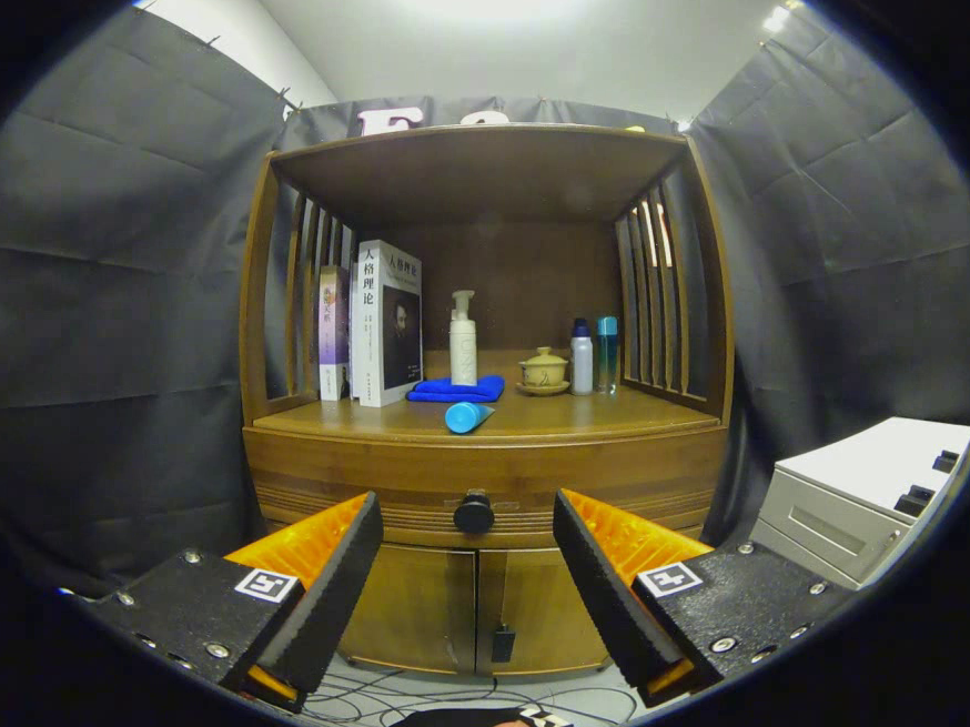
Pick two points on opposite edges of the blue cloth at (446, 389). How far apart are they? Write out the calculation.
True span ≈ 13.8 cm
Edges: (413, 389), (503, 389)
Span in pixels = 503 - 413 = 90 px
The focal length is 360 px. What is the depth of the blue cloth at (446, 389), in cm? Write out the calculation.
Distance from the camera = focal length × true span / span in pixels = 360 × 13.8 / 90 = 55.2 cm
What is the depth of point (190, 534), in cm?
63.0
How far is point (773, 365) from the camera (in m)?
0.825
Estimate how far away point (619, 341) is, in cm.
66.7
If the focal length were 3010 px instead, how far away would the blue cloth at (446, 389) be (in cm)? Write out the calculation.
Distance from the camera = focal length × true span / span in pixels = 3010 × 13.8 / 90 = 461.5 cm
